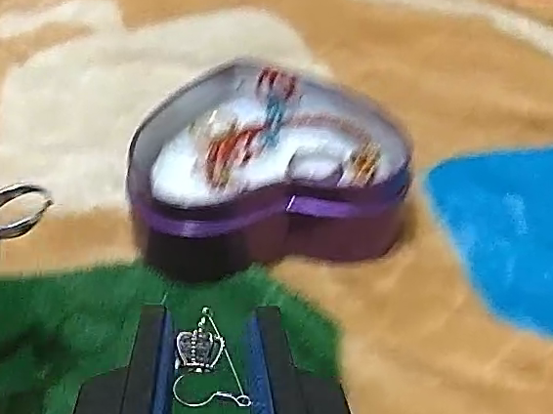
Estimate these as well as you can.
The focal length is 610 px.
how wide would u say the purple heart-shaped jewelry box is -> About 100 mm.
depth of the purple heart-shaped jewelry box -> About 194 mm.
